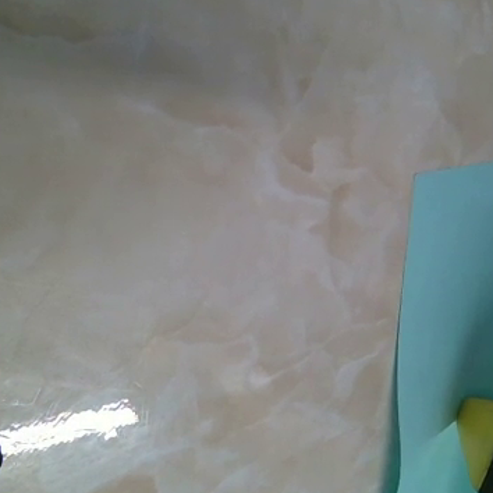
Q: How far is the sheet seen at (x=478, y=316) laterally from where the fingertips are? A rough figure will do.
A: right: 0.10 meters
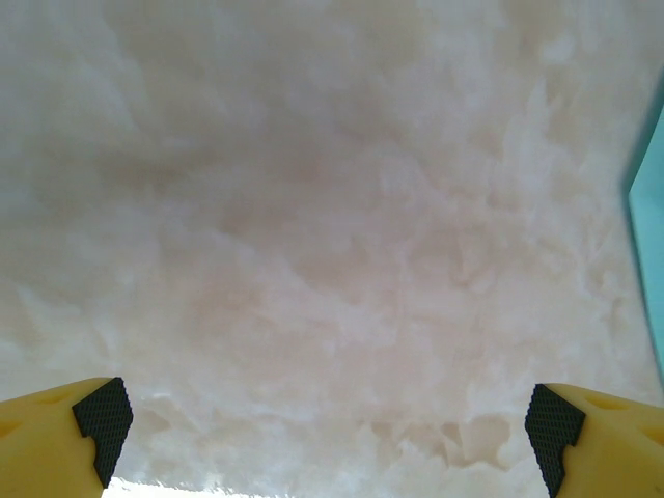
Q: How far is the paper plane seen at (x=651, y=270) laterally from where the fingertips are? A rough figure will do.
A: right: 0.18 meters
